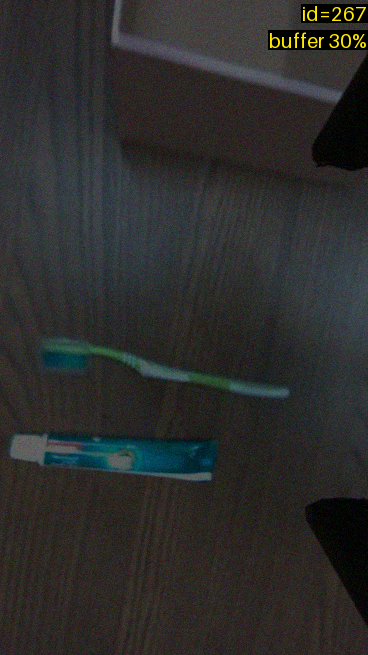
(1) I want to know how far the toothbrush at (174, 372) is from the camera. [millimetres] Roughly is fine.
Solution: 296 millimeters
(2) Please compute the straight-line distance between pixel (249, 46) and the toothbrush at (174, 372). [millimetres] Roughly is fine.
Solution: 253 millimeters
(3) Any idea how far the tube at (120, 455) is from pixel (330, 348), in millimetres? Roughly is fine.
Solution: 182 millimeters
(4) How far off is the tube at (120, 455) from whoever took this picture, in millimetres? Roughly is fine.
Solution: 276 millimeters
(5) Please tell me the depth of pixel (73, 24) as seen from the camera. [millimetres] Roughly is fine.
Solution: 276 millimeters
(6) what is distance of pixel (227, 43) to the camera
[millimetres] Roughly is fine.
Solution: 291 millimeters
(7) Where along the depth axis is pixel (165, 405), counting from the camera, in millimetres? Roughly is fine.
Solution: 297 millimeters
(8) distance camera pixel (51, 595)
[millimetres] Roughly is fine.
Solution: 291 millimeters
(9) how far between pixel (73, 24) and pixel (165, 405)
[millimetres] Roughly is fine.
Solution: 281 millimeters
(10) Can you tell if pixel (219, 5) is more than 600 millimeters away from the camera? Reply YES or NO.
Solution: NO
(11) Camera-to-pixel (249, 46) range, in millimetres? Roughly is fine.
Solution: 293 millimeters
